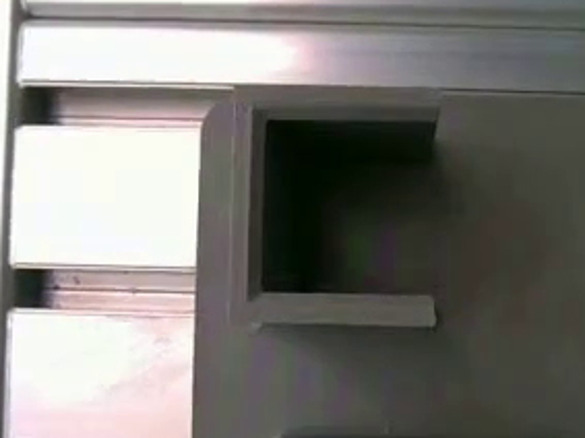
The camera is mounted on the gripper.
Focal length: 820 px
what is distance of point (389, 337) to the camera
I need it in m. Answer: 0.17
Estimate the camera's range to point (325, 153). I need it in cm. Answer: 16
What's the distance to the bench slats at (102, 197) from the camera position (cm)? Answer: 18
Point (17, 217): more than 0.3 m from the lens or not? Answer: No
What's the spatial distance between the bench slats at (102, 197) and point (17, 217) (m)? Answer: 0.02
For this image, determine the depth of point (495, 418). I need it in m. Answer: 0.16
